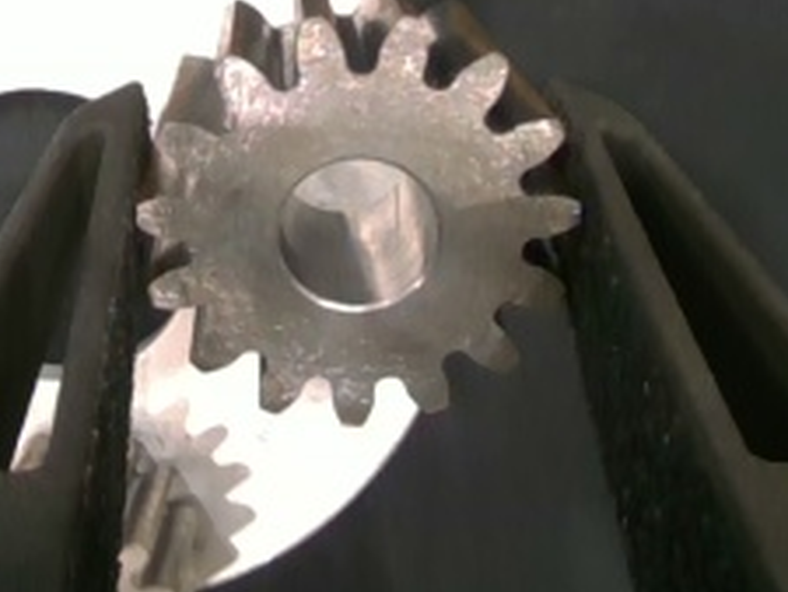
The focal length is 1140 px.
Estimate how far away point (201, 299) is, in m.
0.108
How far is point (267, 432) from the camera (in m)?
0.193
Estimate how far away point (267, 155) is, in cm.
10.3
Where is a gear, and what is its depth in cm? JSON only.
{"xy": [386, 292], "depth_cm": 10.8}
